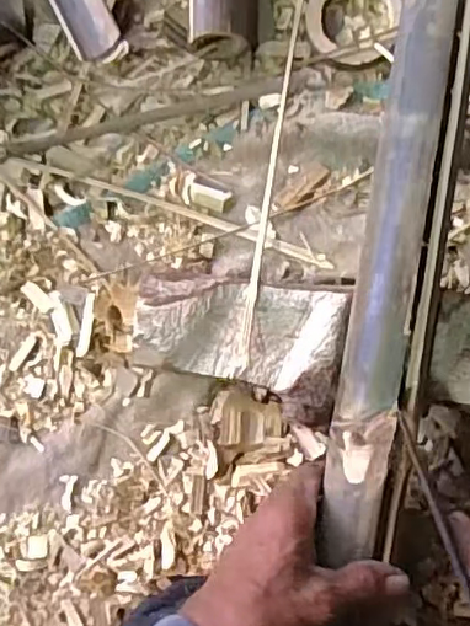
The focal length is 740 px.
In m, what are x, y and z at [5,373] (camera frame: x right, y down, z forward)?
(-0.169, 0.045, 0.547)

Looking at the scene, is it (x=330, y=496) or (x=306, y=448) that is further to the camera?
(x=306, y=448)

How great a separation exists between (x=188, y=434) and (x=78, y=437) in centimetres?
8.1

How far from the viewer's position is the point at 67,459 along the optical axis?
1.756 feet

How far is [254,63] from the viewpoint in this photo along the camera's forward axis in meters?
0.570

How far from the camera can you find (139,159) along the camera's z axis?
1.861 feet

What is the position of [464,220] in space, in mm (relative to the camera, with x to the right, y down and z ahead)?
(168, -67, 534)

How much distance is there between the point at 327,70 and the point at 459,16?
13.1 cm

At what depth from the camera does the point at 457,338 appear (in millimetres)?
487

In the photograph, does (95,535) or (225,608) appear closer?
(225,608)

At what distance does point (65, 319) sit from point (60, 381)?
0.046 m

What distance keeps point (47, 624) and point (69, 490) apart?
0.305ft

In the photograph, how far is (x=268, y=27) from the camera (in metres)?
0.576

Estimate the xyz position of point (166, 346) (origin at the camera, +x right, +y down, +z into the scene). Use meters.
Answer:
(-0.045, 0.022, 0.486)

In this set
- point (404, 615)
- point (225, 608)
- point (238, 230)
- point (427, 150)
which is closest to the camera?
point (225, 608)

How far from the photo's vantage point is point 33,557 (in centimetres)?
52.3

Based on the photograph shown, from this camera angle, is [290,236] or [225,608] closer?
[225,608]

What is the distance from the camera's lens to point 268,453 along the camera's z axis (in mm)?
518

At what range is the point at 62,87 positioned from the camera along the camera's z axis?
1.906 feet

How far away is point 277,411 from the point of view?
52.4 cm

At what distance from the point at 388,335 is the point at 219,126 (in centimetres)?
22.7

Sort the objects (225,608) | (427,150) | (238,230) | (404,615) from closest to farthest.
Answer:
(225,608), (427,150), (404,615), (238,230)

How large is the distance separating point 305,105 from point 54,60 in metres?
0.201
